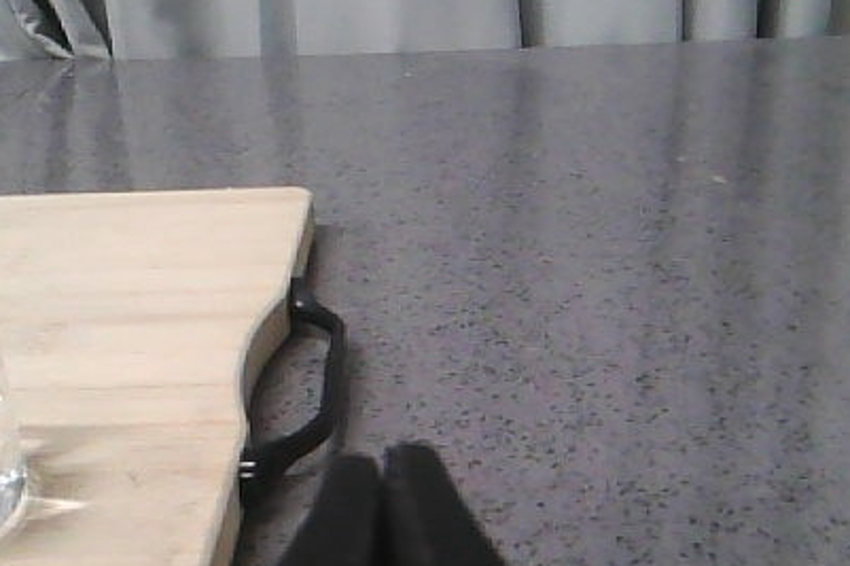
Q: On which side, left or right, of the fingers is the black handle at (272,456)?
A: Left.
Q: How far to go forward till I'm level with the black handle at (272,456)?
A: Approximately 13.1 centimeters.
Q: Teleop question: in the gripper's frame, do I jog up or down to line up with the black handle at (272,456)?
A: Down.
